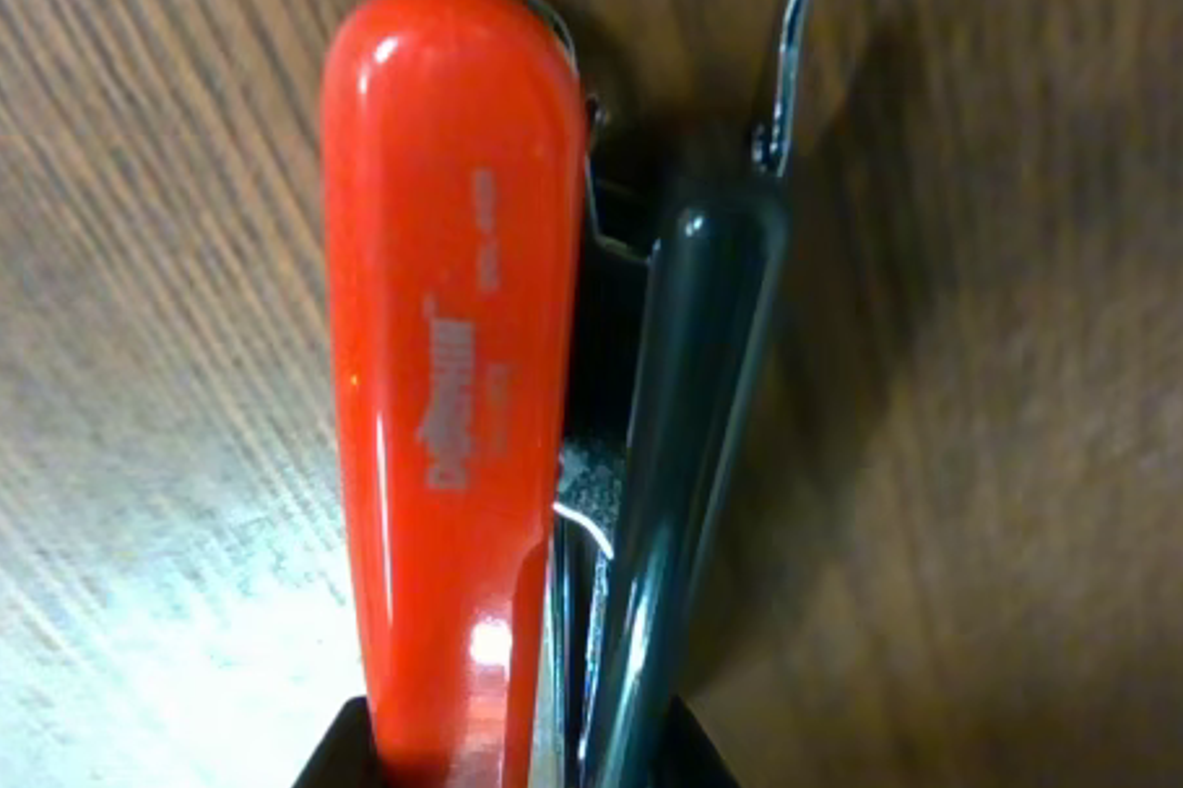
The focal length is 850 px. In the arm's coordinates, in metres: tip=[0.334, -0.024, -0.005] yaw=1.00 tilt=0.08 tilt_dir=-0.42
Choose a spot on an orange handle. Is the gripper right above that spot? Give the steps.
Orange handle: pixel (451, 102)
Spot straight below the gripper: (515, 737)
Error right in the image ≈ -0.004 m
Error up in the image ≈ 0.070 m
Image right, in the arm's axes = (cos(yaw), sin(yaw)) = (cos(1.00), sin(1.00)) = (0.540, 0.841)
Image up, in the arm's axes = (-sin(yaw), cos(yaw)) = (-0.841, 0.540)
Move = error right × image right + error up × image up = -0.004 × (0.540, 0.841) + 0.070 × (-0.841, 0.540) = (-0.061, 0.034) m
Goal = tip + move = (0.334, -0.024) + (-0.061, 0.034) = (0.273, 0.010) m
Length of the move = √((-0.061)² + 0.034²) = 0.070 m
Lined up (within 0.02 m)? 0.070 ≥ 0.02, so no
